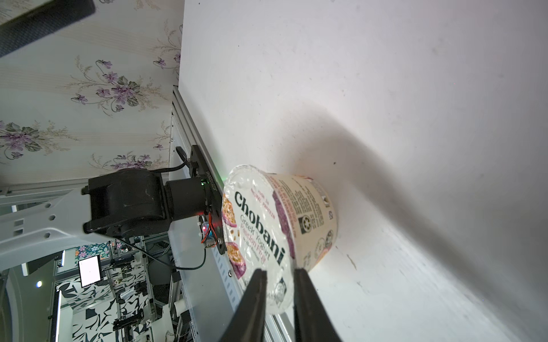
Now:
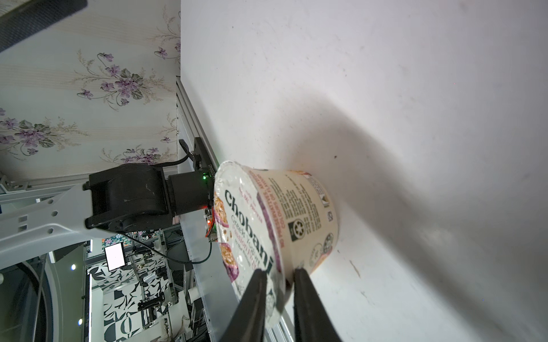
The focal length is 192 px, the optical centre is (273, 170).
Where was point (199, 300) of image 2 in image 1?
[187, 313]
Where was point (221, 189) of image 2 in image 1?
[231, 191]
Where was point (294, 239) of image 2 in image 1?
[303, 232]
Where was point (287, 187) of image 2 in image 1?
[295, 188]
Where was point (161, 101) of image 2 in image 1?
[157, 109]
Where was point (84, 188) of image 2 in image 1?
[83, 192]
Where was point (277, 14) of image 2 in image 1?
[283, 40]
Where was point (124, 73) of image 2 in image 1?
[121, 80]
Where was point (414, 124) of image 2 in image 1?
[400, 136]
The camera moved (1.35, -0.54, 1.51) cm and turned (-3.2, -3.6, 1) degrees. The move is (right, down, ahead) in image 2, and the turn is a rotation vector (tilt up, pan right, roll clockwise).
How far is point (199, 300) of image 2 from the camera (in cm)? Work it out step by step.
Match in image 1: (187, 313)
Lens distortion: small, but non-square pixels can throw off triangulation
Depth by eye ≈ 63.2 cm
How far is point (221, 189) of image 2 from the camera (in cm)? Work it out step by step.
Match in image 1: (231, 191)
Lens distortion: small
Without the rotation = (231, 191) rotated by (3.2, 3.6, -1) degrees = (244, 181)
Parallax in x = 244 − 221 = 23 px
Pixels from centre = 244 − 273 = -29 px
Depth = (focal length × move right − pixels from centre × move ahead) / parallax = (192 × 1.35 − (-29) × 1.51) / 23 = (259.2 − (-43.79)) / 23 = 302.99 / 23 = 13.2 cm
